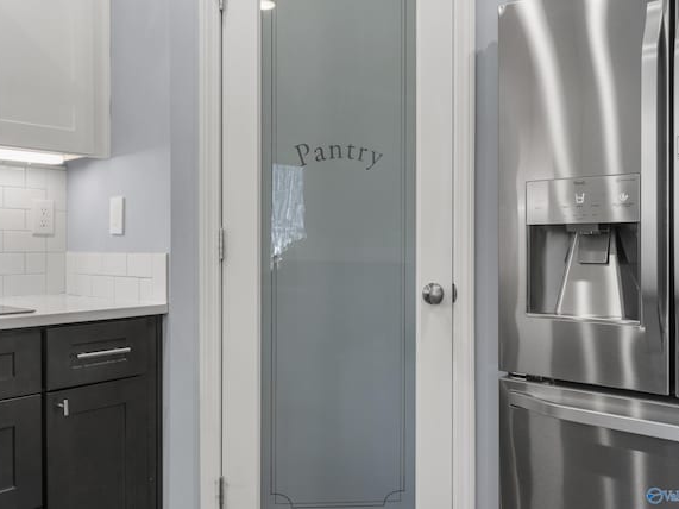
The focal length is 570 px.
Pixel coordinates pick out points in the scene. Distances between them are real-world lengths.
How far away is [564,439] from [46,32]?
80.4 inches

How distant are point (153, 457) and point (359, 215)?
107cm

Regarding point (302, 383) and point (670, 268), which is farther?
point (302, 383)

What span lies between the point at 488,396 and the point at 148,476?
114 cm

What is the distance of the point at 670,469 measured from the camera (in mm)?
1135

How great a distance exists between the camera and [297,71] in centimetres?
183

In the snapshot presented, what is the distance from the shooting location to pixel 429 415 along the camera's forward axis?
167 cm

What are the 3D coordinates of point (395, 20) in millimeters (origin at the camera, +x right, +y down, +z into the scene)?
(167, -702, 1715)

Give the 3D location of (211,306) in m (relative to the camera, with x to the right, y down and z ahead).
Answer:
(-0.43, 0.17, 1.91)

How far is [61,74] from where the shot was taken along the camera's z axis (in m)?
2.00

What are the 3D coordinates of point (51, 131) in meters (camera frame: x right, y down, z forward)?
(-1.01, -0.43, 1.98)

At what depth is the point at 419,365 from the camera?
1678mm

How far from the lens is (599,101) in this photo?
1232 millimetres

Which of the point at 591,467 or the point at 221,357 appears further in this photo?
the point at 221,357

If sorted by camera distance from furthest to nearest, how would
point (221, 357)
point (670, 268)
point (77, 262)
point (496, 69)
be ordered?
point (77, 262) → point (221, 357) → point (496, 69) → point (670, 268)

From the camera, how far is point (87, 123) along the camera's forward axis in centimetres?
207

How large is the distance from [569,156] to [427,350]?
0.68 metres

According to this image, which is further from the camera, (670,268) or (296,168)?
(296,168)

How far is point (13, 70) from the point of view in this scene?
1.88 m

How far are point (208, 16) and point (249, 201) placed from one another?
25.2 inches

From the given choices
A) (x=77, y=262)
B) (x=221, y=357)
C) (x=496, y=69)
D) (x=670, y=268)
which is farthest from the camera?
(x=77, y=262)

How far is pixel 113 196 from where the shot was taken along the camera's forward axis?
2099 mm

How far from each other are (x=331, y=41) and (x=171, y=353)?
1.15m
